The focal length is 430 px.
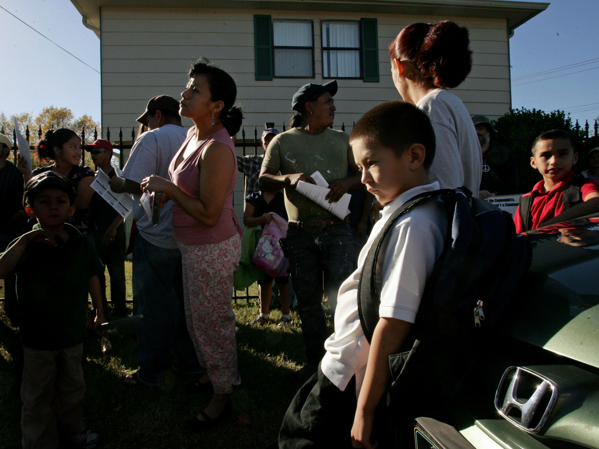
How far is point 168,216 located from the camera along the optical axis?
298 centimetres

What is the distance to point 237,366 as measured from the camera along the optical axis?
289cm

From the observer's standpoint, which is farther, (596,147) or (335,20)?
(335,20)

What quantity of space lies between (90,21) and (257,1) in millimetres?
4259

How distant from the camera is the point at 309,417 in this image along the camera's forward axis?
147 cm

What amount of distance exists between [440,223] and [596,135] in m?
7.19

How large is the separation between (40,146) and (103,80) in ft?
21.2

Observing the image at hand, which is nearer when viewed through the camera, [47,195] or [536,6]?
[47,195]

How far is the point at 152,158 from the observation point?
2.96 metres

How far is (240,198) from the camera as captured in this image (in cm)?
986

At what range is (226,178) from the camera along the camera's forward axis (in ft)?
7.88

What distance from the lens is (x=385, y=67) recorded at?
1042cm

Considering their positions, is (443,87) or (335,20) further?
(335,20)

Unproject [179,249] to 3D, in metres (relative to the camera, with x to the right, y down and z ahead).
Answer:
(-0.83, 0.17, 2.97)

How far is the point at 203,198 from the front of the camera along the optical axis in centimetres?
235

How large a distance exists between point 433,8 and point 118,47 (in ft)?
24.3

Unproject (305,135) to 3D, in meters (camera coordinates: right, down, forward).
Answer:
(0.04, -0.67, 3.25)

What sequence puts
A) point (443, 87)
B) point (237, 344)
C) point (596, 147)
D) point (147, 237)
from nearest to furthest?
point (443, 87) < point (147, 237) < point (237, 344) < point (596, 147)

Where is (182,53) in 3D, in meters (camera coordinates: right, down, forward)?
(-2.67, -3.91, 9.80)

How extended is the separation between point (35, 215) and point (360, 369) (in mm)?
2182

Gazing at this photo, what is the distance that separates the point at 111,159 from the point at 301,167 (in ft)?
9.02

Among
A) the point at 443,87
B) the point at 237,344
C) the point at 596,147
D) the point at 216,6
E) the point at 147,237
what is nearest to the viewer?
the point at 443,87

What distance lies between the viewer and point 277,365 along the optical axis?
11.8 ft
